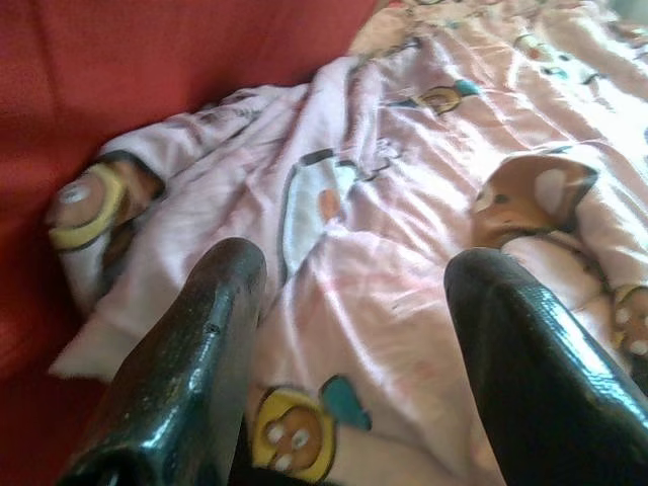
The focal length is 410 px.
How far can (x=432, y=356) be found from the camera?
0.316 meters

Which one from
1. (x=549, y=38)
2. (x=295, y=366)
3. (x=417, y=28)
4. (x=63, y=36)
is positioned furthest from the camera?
(x=549, y=38)

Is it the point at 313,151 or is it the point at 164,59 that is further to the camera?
the point at 313,151

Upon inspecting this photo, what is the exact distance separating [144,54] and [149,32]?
14mm

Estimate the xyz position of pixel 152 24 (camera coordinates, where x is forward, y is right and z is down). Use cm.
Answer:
(25.2, -10.5, -13.4)

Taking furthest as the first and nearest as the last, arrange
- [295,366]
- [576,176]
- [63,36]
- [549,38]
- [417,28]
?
1. [549,38]
2. [417,28]
3. [576,176]
4. [295,366]
5. [63,36]

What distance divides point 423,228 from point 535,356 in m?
0.347

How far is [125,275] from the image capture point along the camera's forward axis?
28.2 cm

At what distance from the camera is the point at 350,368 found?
317 mm

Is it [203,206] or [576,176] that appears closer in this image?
[203,206]

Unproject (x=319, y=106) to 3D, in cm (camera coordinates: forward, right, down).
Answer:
(43.5, -0.3, -14.3)

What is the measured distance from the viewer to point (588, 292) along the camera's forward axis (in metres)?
0.300

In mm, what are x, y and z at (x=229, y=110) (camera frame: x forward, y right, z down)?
(375, -85, -120)

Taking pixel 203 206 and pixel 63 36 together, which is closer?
pixel 63 36

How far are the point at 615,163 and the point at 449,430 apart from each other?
314mm

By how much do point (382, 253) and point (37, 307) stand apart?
266mm

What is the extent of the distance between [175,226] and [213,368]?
0.261 meters

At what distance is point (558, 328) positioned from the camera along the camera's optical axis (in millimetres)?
64

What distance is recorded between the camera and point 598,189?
1.105 ft

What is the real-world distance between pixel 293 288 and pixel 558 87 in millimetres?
632

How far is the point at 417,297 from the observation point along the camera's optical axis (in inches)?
13.41

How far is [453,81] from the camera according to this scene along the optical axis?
24.83 inches

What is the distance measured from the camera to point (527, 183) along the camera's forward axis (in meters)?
0.398
